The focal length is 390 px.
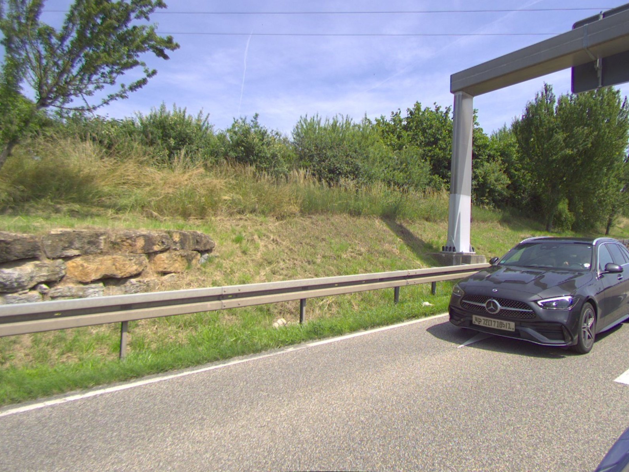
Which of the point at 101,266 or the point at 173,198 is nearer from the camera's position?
the point at 101,266

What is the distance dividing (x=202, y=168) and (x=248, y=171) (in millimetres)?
1402

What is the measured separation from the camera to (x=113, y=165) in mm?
9717

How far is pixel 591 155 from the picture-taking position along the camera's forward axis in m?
19.7

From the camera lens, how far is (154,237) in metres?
7.32

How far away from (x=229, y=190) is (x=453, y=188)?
285 inches

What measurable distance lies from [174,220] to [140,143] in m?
3.88

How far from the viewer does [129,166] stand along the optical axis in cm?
971

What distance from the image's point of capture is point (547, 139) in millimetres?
19817

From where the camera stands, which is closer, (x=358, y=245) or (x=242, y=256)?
(x=242, y=256)

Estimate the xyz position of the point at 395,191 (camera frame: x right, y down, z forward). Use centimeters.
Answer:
(351, -183, 1662)

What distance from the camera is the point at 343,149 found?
15346 millimetres

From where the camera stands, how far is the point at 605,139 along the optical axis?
18878 millimetres

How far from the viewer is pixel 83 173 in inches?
369

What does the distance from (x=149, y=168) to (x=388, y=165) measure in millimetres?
10297

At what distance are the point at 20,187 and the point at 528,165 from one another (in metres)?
23.5

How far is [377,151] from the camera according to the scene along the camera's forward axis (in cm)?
1669

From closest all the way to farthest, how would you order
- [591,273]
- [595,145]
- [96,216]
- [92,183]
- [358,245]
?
[591,273]
[96,216]
[92,183]
[358,245]
[595,145]

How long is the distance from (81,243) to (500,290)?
6.46 m

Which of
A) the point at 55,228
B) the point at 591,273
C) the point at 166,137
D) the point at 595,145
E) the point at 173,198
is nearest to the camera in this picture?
the point at 591,273

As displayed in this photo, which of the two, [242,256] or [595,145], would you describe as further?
[595,145]

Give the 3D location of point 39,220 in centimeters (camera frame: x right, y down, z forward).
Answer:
(-470, -26, 688)

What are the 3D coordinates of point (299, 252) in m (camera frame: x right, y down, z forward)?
(-0.36, 0.40, 10.03)
